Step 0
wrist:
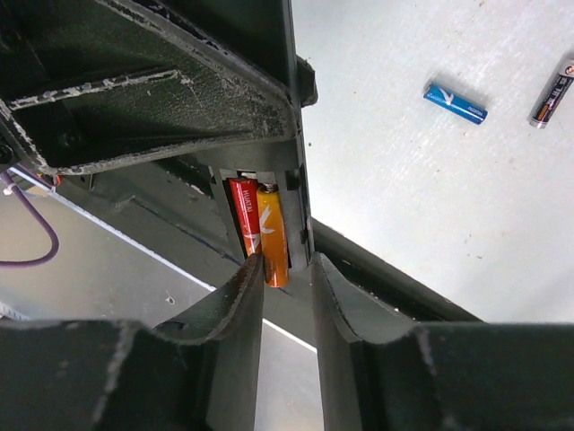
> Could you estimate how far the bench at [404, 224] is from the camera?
Roughly 309 mm.
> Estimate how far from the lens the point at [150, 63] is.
About 92 mm from the camera.
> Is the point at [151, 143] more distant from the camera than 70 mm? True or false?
true
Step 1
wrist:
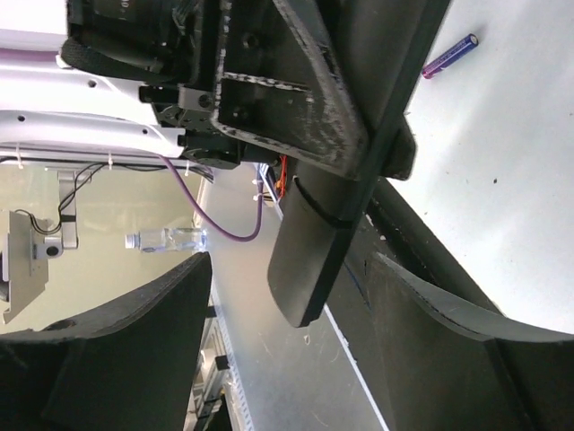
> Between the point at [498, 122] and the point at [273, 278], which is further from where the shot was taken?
The point at [498, 122], it's more distant.
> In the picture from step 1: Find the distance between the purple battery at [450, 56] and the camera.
About 256 mm.
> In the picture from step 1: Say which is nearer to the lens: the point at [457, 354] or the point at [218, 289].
The point at [457, 354] is closer to the camera.
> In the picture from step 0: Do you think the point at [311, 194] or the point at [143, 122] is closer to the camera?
Looks like the point at [143, 122].
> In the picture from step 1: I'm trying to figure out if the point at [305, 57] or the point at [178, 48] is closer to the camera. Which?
The point at [305, 57] sits closer.
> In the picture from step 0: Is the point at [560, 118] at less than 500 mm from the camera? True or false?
true
